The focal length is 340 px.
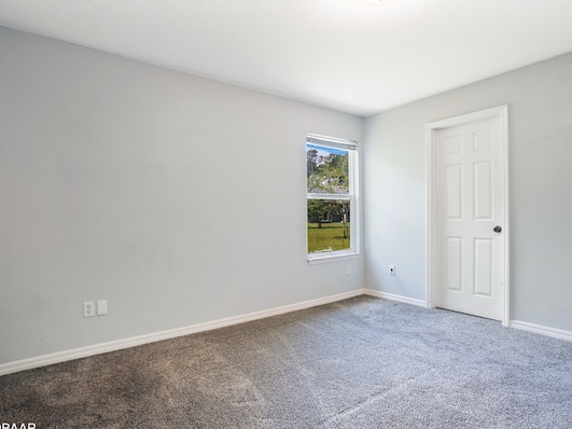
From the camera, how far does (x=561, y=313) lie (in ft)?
9.34

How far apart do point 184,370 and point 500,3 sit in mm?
3235

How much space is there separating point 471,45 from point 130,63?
2810 millimetres

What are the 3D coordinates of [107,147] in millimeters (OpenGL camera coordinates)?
(-1451, 546, -2785)

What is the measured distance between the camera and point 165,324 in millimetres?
3033

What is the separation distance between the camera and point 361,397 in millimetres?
2004

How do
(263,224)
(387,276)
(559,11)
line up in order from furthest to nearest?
(387,276), (263,224), (559,11)

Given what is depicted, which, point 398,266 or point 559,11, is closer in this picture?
point 559,11

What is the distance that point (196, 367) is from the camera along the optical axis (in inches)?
96.8

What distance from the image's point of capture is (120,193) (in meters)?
2.83

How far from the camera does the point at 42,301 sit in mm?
2514

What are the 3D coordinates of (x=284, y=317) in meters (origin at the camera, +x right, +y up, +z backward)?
(-0.01, -1.11, -3.62)

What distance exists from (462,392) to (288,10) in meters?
2.66

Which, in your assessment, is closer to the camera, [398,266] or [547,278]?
[547,278]

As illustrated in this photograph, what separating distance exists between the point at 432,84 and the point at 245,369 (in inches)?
128

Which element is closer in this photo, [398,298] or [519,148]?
[519,148]

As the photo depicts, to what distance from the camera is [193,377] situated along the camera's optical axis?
2.29 meters

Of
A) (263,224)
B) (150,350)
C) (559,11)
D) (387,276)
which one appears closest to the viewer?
(559,11)

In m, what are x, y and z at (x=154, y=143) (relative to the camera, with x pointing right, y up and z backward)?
(-1.15, 0.62, -3.00)

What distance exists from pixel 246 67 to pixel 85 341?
2.65 m

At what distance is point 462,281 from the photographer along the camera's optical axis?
370 centimetres

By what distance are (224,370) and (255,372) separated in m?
0.23

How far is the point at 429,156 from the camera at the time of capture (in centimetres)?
388
